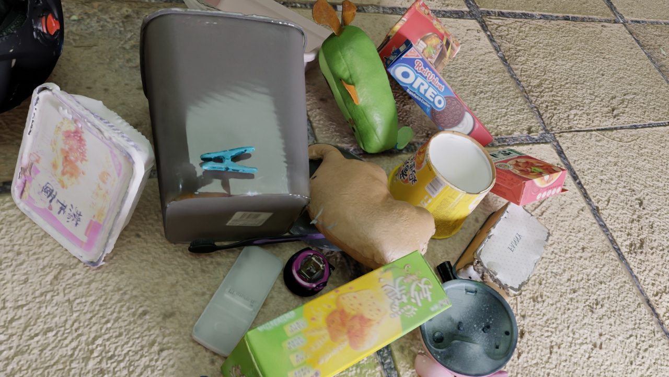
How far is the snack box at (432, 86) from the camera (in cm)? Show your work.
Edge pixels: (396, 49), (484, 146)
True size: about 21.1 cm
Apparent size = sqrt((484 - 396)^2 + (146 - 49)^2) = 131 px
Focal length: about 480 px
Distance from the camera = focal length * true size / apparent size = 480 * 21.1 / 131 = 77.3 cm
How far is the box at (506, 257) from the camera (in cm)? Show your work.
Edge pixels: (522, 206), (472, 280)
True size: about 12.9 cm
Apparent size = sqrt((522 - 472)^2 + (280 - 206)^2) = 89 px
Distance from the camera = focal length * true size / apparent size = 480 * 12.9 / 89 = 69.6 cm
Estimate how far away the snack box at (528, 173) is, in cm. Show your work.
Edge pixels: (493, 162), (567, 190)
True size: about 12.7 cm
Apparent size = sqrt((567 - 493)^2 + (190 - 162)^2) = 79 px
Distance from the camera = focal length * true size / apparent size = 480 * 12.7 / 79 = 77.2 cm
